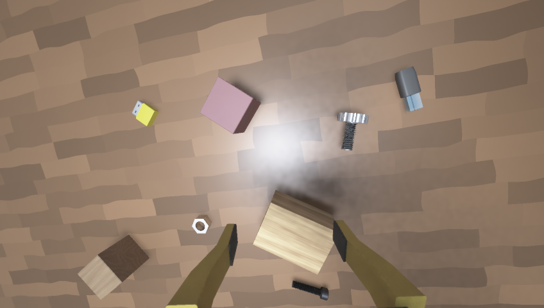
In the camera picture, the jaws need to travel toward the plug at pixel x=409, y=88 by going up.
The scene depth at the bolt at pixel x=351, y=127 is 8 inches.
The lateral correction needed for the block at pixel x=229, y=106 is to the left.
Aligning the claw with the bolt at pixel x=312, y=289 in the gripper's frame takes 2 inches right and 5 inches down.
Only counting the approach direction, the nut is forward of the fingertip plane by 3 inches.
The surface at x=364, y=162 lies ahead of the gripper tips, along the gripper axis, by 3 inches.
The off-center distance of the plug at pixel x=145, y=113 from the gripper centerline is 6 inches left.
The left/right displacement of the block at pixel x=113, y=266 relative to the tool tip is 8 inches left.
